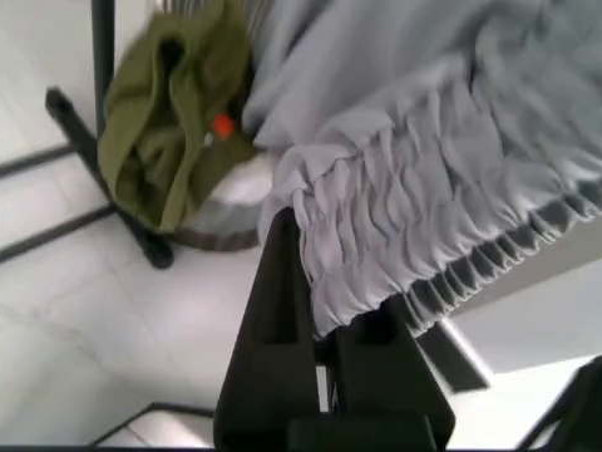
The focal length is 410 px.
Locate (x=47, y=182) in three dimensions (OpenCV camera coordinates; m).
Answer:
(-0.436, -0.075, 0.667)

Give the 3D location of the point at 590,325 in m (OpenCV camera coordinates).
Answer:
(0.397, 0.137, 0.585)

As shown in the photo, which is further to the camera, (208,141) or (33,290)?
(33,290)

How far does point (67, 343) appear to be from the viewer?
1.885ft

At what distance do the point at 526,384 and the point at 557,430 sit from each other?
676 millimetres

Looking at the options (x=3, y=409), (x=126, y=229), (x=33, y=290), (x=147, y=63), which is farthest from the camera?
(x=126, y=229)

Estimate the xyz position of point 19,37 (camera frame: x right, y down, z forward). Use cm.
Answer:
(-57.2, -38.5, 78.3)

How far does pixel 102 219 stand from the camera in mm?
675

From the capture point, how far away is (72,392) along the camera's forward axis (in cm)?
55.1

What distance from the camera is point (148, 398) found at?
58.8 centimetres

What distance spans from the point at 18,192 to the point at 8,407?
334mm

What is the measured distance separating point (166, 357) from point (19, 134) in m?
0.476

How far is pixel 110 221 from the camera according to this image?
0.680 metres

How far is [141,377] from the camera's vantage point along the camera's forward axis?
0.595 metres

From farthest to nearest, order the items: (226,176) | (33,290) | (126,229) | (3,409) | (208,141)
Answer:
(126,229) → (33,290) → (3,409) → (226,176) → (208,141)

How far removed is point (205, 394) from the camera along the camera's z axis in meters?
0.619

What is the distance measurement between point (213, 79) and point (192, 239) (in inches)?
17.20

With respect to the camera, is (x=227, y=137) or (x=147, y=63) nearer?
(x=147, y=63)

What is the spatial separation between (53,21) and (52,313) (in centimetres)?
64.4

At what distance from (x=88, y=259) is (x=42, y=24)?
55.3 centimetres

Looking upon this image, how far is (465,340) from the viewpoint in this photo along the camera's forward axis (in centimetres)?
76.5

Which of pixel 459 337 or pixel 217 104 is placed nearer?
pixel 217 104

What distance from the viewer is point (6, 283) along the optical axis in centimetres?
57.5
